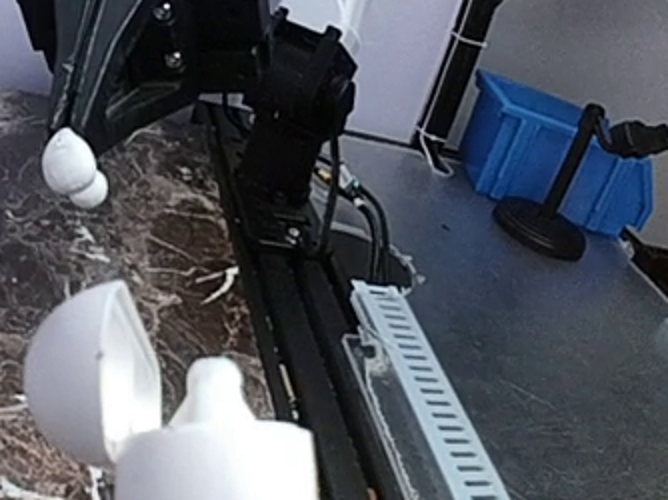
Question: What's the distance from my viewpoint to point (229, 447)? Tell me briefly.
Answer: Roughly 7.1 cm.

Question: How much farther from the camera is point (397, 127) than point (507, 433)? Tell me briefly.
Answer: 42.6 cm behind.

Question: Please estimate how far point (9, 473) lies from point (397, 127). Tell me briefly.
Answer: Roughly 66.8 cm.

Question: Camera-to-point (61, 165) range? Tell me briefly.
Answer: Point (61, 165) sits about 18.4 cm away.

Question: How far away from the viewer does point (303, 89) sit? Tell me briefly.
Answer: Roughly 50.7 cm from the viewpoint.

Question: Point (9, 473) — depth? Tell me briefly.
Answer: About 26.7 cm from the camera.

